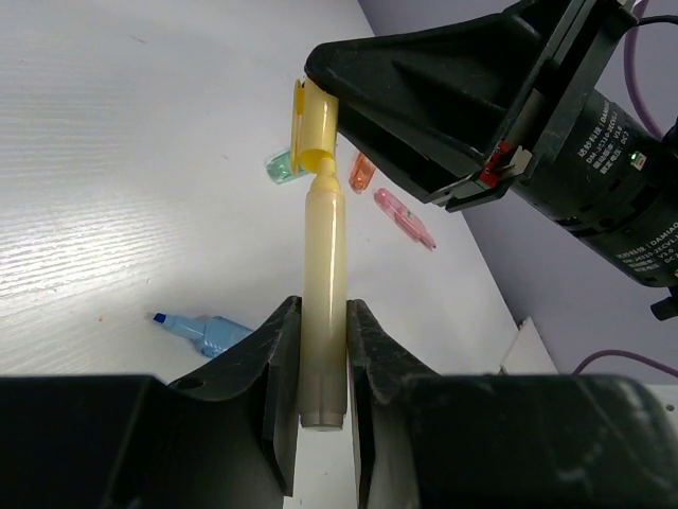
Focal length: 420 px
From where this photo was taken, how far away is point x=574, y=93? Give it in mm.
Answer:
It's 159mm away.
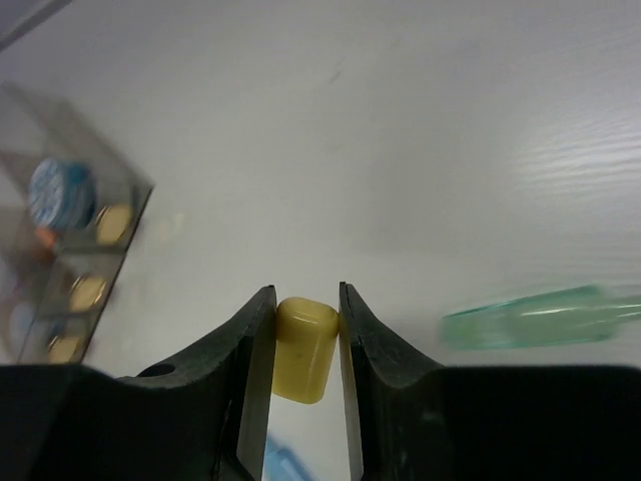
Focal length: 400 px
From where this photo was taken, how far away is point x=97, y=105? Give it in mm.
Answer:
It's 437mm away.
